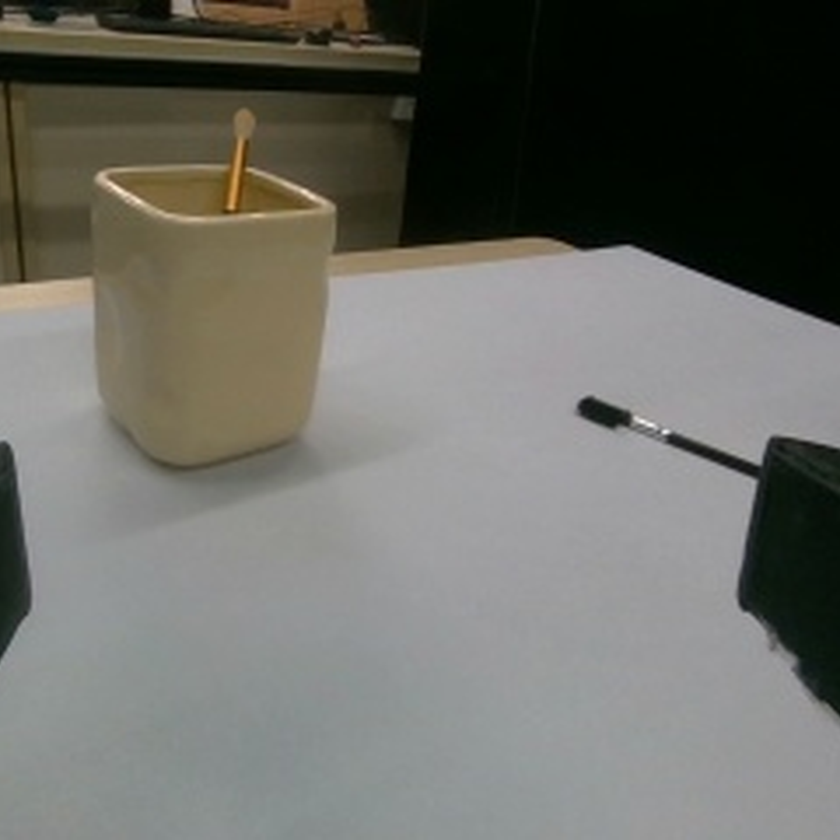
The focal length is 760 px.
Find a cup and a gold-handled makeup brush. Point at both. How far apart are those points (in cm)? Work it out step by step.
Cup: at (208, 274), depth ≈ 27.8 cm
Gold-handled makeup brush: at (243, 113), depth ≈ 34.5 cm
Offset across the image ≈ 8.7 cm
Depth offset = 34.5 - 27.8 = 6.7 cm
Total distance = sqrt(offset across the image^2 + depth offset^2) = sqrt(8.7^2 + 6.7^2) = 11.0 cm
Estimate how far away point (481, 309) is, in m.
0.538
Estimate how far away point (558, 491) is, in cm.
34.2
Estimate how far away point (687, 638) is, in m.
0.268
